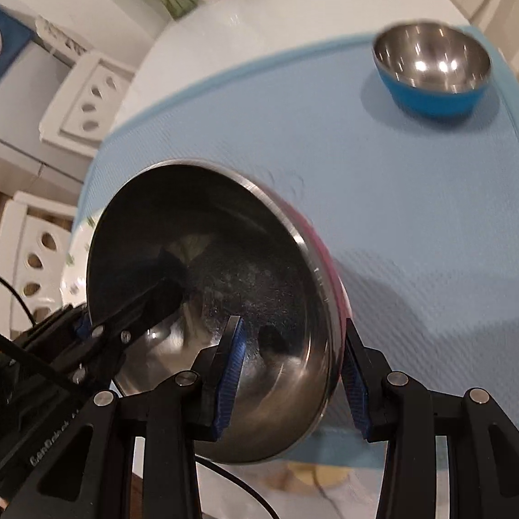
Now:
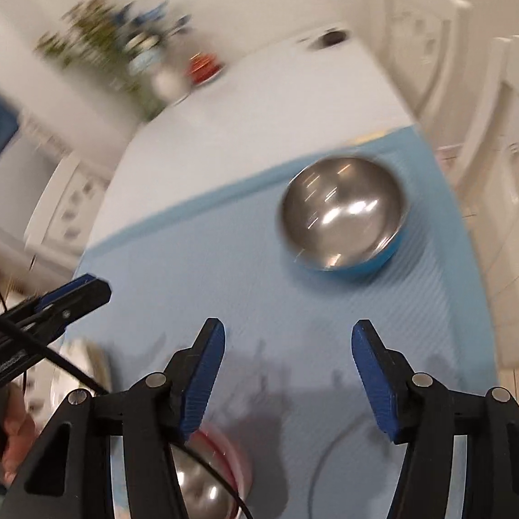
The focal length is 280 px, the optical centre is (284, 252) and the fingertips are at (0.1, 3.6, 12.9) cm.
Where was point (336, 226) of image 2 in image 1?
[422, 73]
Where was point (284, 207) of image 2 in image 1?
[376, 47]
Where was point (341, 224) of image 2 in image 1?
[427, 72]
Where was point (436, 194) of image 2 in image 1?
[502, 75]
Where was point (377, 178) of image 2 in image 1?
[461, 41]
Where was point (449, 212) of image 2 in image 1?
[514, 90]
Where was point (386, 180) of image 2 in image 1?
[471, 44]
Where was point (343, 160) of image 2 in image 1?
[429, 24]
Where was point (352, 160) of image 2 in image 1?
[437, 26]
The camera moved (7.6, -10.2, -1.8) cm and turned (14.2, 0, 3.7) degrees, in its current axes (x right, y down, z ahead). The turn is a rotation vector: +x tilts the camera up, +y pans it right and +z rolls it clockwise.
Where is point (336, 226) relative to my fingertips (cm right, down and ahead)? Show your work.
In image 1: (422, 73)
Lens distortion: too large to triangulate
Estimated depth ≈ 27.4 cm
Right of the camera = (x - centre x) * depth / focal length = (336 - 284) * 27.4 / 280 = 5.1 cm
Down from the camera = (y - centre y) * depth / focal length = (226 - 252) * 27.4 / 280 = -2.5 cm
From the fingertips = (right, down, depth) - fingertips = (5.1, -2.5, 27.4) - (0.1, 3.6, 12.9) = (5.0, -6.1, 14.5) cm
Between the fingers? no
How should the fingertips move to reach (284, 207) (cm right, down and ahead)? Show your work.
In image 1: (376, 47)
Lens distortion: too large to triangulate
Estimated depth ≈ 26.4 cm
Right of the camera = (x - centre x) * depth / focal length = (284 - 284) * 26.4 / 280 = 0.0 cm
Down from the camera = (y - centre y) * depth / focal length = (207 - 252) * 26.4 / 280 = -4.2 cm
From the fingertips = (right, down, depth) - fingertips = (0.0, -4.2, 26.4) - (0.1, 3.6, 12.9) = (-0.1, -7.8, 13.5) cm
Between the fingers? no
